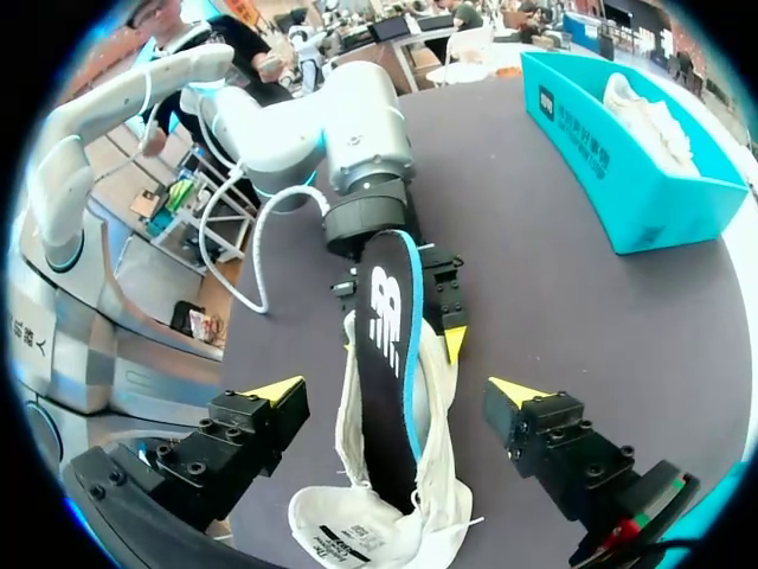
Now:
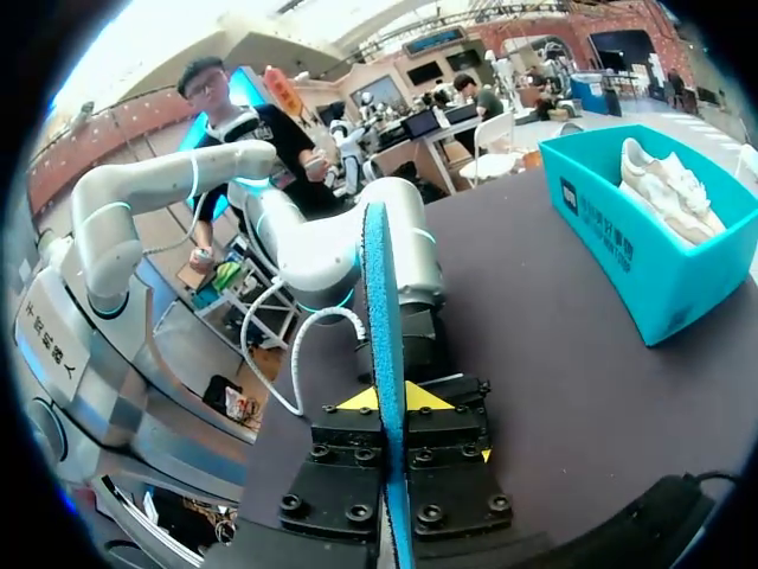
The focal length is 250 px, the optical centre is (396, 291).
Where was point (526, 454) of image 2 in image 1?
[500, 336]
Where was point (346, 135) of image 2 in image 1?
[306, 39]
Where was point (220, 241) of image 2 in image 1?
[171, 162]
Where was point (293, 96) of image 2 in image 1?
[249, 8]
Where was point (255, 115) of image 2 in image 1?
[207, 27]
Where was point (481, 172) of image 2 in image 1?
[449, 78]
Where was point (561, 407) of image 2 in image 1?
[533, 292]
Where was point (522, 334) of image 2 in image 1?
[492, 219]
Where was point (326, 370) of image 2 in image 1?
[288, 261]
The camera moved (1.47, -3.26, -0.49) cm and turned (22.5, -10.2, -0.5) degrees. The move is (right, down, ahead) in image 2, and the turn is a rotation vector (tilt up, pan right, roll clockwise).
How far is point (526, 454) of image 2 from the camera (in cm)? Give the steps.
Match in image 1: (500, 336)
Lens distortion: too large to triangulate
Depth ≈ 18.8 cm
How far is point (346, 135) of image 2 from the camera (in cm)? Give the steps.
Match in image 1: (306, 39)
Lens distortion: too large to triangulate
Depth ≈ 237.1 cm
